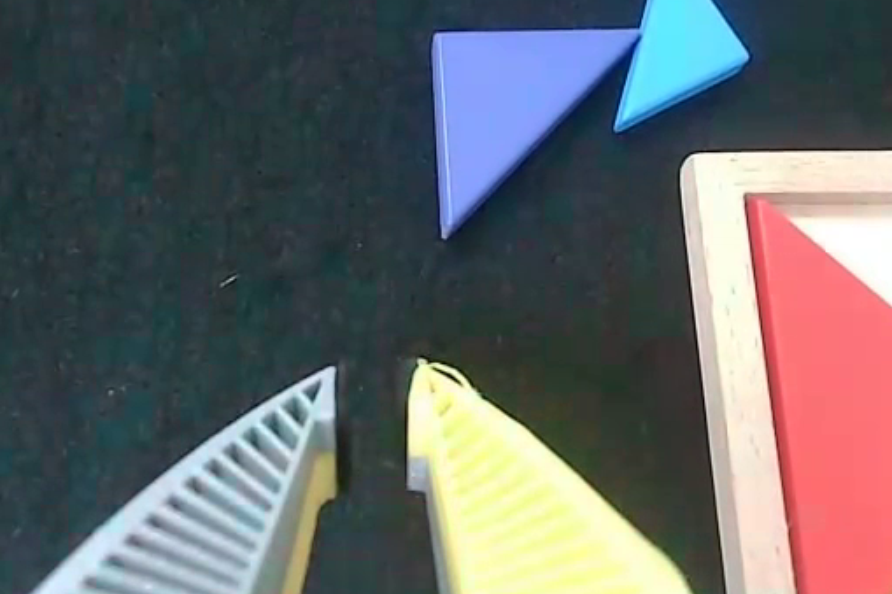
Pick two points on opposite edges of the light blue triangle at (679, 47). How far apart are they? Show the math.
True span: about 2.4 cm
Edges: (640, 37), (745, 64)
Span in the image = sqrt((745 - 640)^2 + (64 - 37)^2) = 108 px
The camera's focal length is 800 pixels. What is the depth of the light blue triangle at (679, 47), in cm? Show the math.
Depth = focal length * true span / span in the image = 800 * 2.4 / 108 = 17.8 cm
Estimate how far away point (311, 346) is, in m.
0.171
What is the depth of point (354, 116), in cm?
18.4
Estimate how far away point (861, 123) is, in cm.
18.4
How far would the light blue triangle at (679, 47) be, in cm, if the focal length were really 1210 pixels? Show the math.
Depth = focal length * true span / span in the image = 1210 * 2.4 / 108 = 26.9 cm
